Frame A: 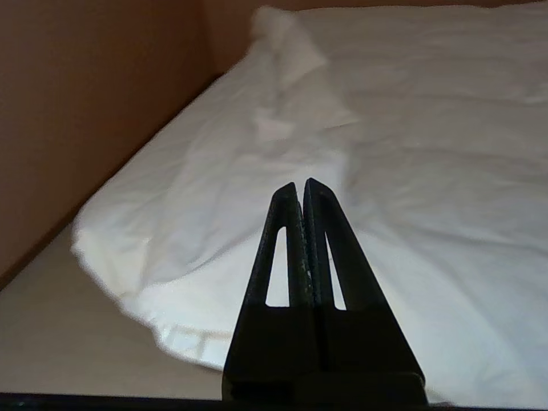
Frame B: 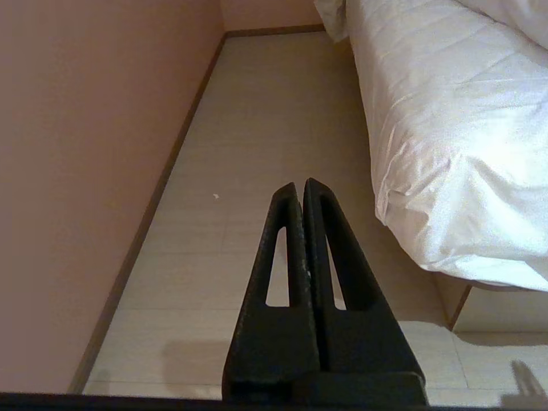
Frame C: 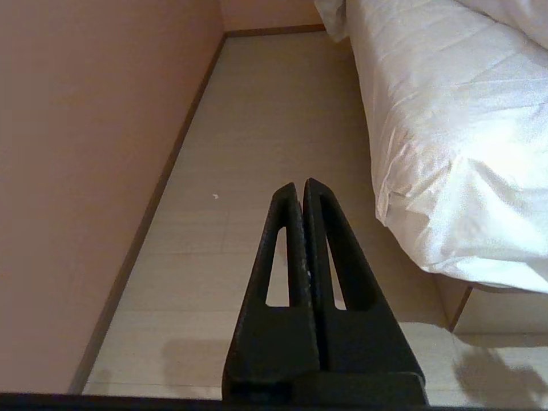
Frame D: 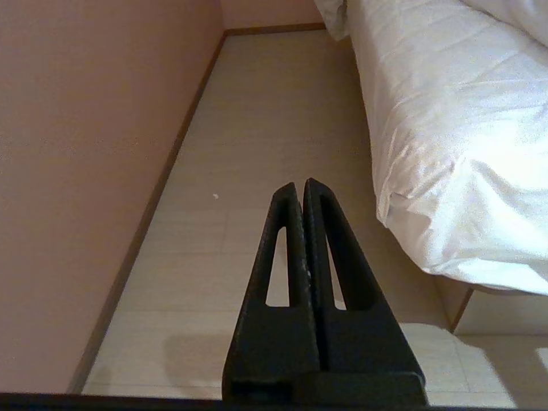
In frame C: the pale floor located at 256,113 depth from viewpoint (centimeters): 175.7
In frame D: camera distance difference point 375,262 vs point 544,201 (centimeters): 52.3
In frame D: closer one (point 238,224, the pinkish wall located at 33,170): pinkish wall located at 33,170
